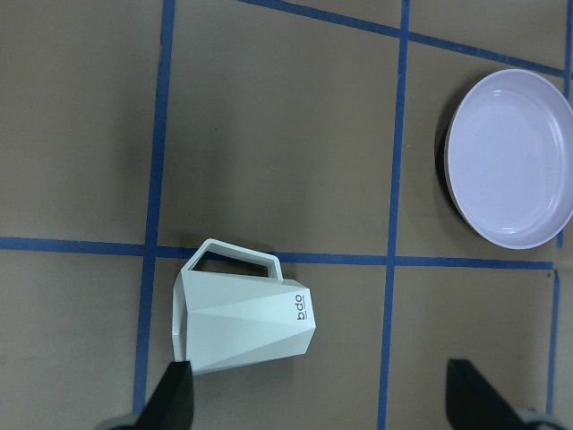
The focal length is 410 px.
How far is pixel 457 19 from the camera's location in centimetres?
46.1

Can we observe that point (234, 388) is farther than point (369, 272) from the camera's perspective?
No

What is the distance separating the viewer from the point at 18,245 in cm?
32.4

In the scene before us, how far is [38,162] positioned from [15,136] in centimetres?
2.5

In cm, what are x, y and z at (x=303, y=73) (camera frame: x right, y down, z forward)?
(1.2, -13.7, 40.2)

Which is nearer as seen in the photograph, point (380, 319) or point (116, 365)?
point (116, 365)

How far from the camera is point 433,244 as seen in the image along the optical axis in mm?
453

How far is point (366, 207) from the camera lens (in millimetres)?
426

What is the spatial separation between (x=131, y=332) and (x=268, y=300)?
0.12 meters

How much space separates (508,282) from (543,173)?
139 mm

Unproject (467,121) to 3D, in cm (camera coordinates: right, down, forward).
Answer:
(19.6, -10.3, 45.7)

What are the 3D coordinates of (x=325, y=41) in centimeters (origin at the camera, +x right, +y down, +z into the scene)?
(3.5, -17.1, 40.9)

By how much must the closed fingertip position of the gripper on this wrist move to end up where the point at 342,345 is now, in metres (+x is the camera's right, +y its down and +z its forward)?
(0.041, 0.074, 0.258)

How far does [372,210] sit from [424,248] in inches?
3.03

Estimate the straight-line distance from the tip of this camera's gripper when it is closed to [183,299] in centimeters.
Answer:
17.4

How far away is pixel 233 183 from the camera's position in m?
0.38

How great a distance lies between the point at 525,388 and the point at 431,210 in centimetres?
25.7

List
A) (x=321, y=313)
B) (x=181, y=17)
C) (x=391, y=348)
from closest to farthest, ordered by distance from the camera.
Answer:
(x=181, y=17) < (x=321, y=313) < (x=391, y=348)

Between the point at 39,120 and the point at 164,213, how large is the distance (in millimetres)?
121

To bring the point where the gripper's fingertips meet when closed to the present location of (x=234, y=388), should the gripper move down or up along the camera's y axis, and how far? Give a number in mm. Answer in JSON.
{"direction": "down", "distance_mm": 102}

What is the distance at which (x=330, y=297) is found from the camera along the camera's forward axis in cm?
41.4

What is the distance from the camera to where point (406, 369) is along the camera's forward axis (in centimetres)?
44.3

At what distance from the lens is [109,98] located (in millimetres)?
346

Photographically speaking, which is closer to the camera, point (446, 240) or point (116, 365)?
point (116, 365)

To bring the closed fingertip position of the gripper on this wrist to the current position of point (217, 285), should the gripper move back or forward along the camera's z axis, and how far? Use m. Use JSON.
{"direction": "forward", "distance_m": 0.160}

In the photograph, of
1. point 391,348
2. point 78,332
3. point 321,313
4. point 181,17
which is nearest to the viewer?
point 78,332

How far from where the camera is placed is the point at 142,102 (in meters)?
0.35
